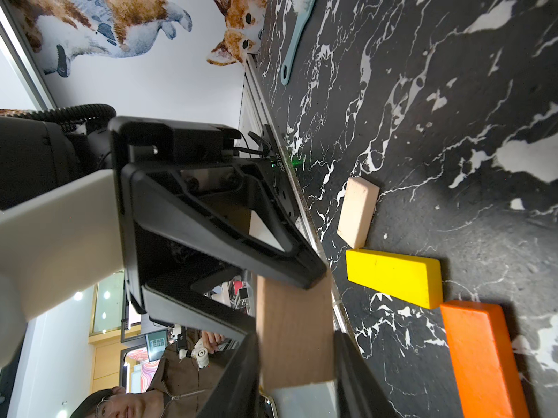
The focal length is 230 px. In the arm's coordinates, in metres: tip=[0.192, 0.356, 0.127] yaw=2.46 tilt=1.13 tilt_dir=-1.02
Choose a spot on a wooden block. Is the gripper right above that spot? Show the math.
Wooden block: at (293, 308)
Where the gripper would land: (469, 285)
Error right in the picture ≈ 0.003 m
Error up in the picture ≈ 0.018 m, ignoring height (the point only appears below the landing spot because of the viewpoint)
Picture right, in the arm's axes = (cos(yaw), sin(yaw)) = (cos(2.46), sin(2.46)) = (-0.777, 0.630)
Picture up, in the arm's axes = (-sin(yaw), cos(yaw)) = (-0.630, -0.777)
Move = error right × picture right + error up × picture up = 0.003 × (-0.777, 0.630) + 0.018 × (-0.630, -0.777) = (-0.014, -0.012) m
Target = tip + move = (0.192, 0.356) + (-0.014, -0.012) = (0.178, 0.344) m
Distance to move = √((-0.014)² + (-0.012)²) = 0.018 m
Lined up (within 0.02 m)? 0.018 < 0.02, so yes
